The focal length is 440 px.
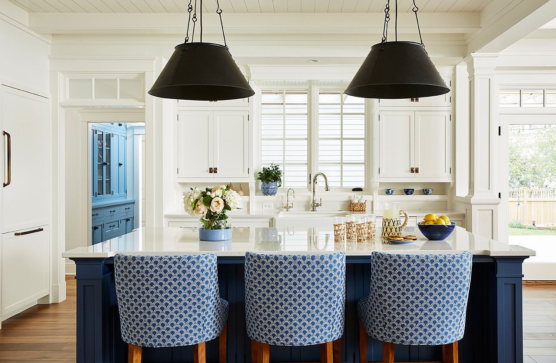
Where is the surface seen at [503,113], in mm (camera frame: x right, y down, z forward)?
(2620, -791, 5070)

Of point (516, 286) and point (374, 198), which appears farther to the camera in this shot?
point (374, 198)

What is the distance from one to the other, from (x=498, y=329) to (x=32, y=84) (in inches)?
174

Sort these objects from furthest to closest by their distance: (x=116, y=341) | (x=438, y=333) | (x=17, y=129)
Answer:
(x=17, y=129) → (x=116, y=341) → (x=438, y=333)

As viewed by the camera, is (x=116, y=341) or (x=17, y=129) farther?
(x=17, y=129)

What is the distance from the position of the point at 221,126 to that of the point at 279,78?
873 mm

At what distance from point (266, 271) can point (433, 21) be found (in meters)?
3.39

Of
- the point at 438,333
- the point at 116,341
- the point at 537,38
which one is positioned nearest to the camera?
the point at 438,333

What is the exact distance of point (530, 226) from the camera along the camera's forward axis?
5.16m

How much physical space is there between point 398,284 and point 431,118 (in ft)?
10.8

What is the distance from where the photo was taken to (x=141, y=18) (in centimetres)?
436

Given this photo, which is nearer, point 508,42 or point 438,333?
point 438,333

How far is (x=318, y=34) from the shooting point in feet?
14.8

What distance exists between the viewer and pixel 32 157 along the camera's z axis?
13.7ft

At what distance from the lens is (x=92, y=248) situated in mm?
2543

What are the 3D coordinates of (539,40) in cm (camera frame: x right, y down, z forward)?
(288, -156, 481)

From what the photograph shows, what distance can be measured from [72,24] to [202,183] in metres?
2.17

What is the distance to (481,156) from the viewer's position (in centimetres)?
452

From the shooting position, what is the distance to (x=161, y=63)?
4.64m

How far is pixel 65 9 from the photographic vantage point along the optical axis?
4219 mm

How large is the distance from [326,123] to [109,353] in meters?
3.76

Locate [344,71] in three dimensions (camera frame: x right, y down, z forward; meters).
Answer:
(0.77, -1.27, 5.04)

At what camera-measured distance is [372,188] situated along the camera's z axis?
207 inches
